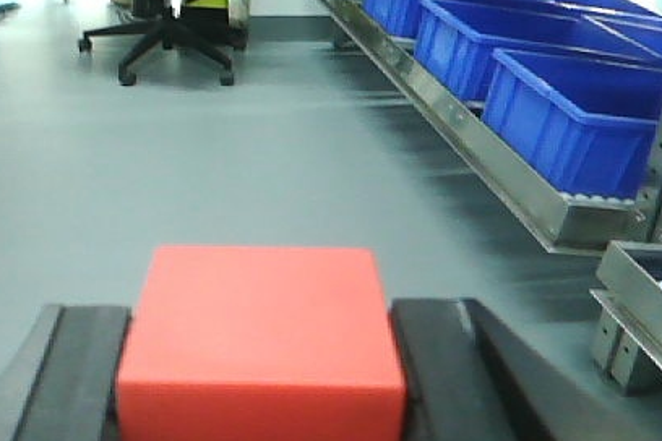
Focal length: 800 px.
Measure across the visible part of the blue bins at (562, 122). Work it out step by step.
Actual span ≈ 34.3 cm
Edges: (485, 110), (653, 137)
Apparent span = √((653 - 485)² + (137 - 110)²) = 170 px
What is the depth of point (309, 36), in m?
3.345
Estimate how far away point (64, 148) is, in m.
2.367
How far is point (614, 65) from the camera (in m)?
1.754
